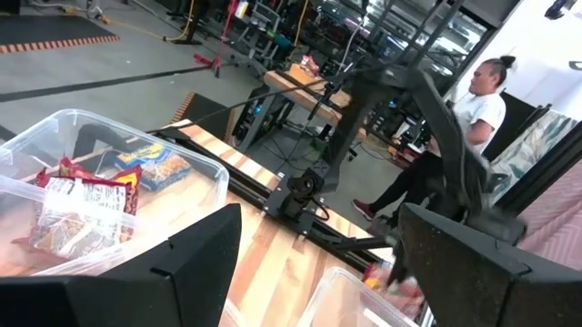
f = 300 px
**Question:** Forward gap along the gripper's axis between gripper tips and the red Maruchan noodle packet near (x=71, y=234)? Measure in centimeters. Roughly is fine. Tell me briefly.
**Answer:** That'd be 20 centimetres.

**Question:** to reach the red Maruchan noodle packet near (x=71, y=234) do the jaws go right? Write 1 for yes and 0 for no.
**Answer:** 0

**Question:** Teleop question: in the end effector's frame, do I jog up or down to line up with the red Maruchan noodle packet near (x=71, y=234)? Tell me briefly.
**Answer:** The gripper should go down.

